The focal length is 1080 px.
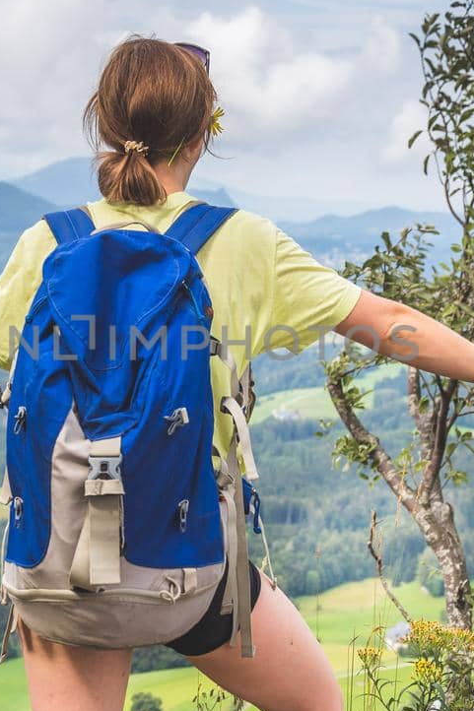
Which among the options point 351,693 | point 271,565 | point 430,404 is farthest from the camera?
point 430,404

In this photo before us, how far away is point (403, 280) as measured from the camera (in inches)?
235

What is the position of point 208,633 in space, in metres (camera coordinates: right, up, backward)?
(-0.06, -0.59, -2.32)

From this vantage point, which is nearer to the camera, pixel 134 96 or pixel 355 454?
pixel 134 96

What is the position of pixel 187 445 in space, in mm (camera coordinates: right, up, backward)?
(-97, -176, -2116)

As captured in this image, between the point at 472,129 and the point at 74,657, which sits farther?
the point at 472,129

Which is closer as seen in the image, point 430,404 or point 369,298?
point 369,298

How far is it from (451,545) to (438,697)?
2561 millimetres

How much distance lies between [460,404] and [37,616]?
13.4 feet

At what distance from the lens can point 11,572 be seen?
2188 millimetres

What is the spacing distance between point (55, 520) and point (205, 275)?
603 millimetres

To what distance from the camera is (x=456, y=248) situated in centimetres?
595

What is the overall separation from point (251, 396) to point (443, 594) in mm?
3767

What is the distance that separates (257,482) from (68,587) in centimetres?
48

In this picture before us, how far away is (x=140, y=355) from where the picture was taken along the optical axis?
6.90 ft

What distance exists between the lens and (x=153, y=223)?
2.31 metres

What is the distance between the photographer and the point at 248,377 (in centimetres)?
240

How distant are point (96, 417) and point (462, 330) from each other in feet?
12.9

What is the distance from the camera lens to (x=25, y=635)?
2320 millimetres

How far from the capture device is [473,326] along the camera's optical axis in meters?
5.65

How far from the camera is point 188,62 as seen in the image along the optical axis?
2.34 m

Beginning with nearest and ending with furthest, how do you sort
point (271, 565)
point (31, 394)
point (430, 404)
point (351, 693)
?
1. point (31, 394)
2. point (271, 565)
3. point (351, 693)
4. point (430, 404)

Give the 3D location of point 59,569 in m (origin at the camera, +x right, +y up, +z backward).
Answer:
(-0.34, -0.42, -2.10)
